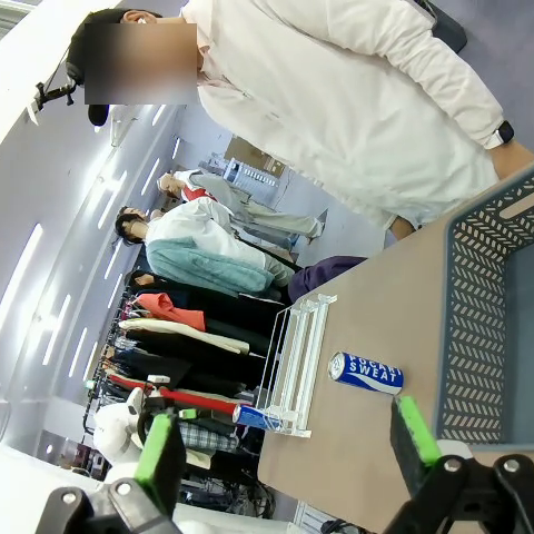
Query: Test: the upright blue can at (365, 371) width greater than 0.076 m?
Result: nope
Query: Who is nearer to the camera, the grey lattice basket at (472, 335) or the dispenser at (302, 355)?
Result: the grey lattice basket
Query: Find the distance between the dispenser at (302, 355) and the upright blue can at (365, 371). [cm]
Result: 48.7 cm
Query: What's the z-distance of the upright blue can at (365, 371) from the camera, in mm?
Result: 657 mm
